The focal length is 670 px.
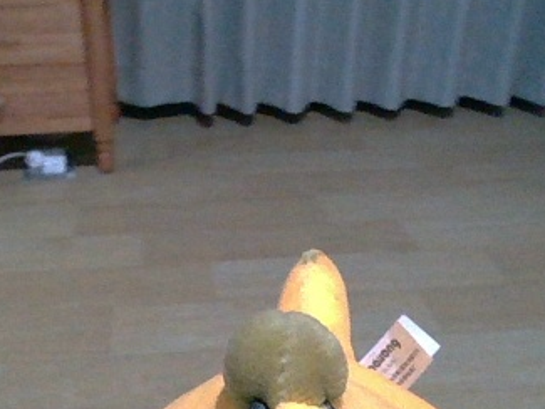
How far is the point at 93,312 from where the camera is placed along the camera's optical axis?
1.041 meters

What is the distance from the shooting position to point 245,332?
0.334ft

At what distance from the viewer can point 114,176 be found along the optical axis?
148.7 centimetres

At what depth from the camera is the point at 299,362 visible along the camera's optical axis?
9.3 centimetres

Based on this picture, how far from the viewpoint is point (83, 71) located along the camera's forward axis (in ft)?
4.676

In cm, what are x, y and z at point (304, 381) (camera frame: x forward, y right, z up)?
(9.3, 0.4, -2.5)

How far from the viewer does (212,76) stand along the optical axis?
1736 mm

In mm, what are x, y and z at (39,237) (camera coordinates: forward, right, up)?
(1244, -444, -62)

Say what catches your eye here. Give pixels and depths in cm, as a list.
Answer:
- olive-brown nub (285, 356): 9.3 cm

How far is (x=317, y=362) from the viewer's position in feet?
0.308

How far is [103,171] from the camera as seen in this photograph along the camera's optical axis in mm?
1511
